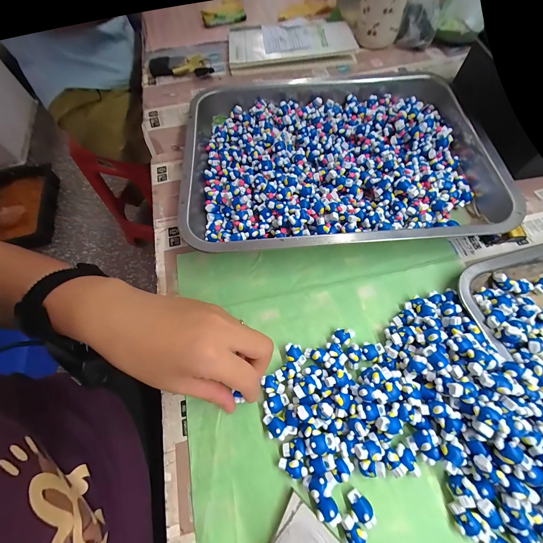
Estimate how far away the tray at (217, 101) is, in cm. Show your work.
Edges: (177, 216), (521, 194)
Real size ≈ 42.5 cm
Size in pixels = √((521 − 177)² + (216 − 194)²) = 345 px
Focal length ≈ 260 px
Depth = focal length × real size / size in pixels = 260 × 42.5 / 345 = 32.0 cm
